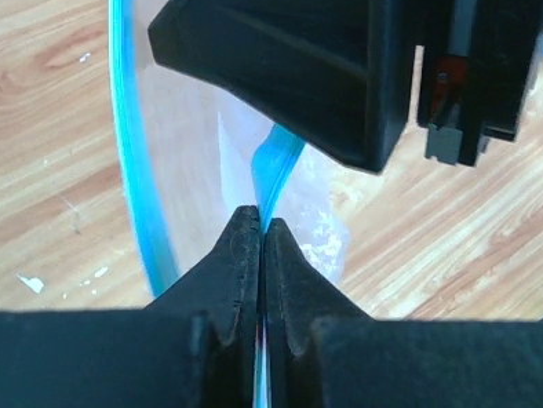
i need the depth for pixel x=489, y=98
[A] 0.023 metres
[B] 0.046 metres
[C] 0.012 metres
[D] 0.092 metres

D

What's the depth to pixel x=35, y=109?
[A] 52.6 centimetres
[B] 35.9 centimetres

B

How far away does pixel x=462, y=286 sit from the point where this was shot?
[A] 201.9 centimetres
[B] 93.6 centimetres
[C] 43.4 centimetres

C

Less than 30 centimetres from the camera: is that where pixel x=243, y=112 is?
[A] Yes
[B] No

A

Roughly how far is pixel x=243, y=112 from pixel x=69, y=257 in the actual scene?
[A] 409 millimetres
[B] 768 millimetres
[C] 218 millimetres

C

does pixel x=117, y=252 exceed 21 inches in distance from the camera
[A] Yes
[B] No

B

